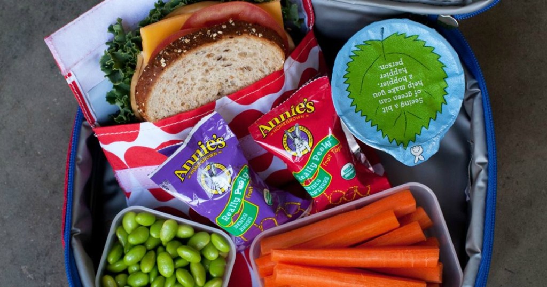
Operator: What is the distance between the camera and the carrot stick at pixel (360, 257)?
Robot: 48.1cm
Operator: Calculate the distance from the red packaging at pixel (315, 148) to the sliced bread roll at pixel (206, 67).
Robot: 8.2cm
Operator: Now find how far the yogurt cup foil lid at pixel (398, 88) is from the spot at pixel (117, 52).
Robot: 17.0cm
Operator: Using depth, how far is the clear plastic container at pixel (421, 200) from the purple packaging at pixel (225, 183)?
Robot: 13.5cm
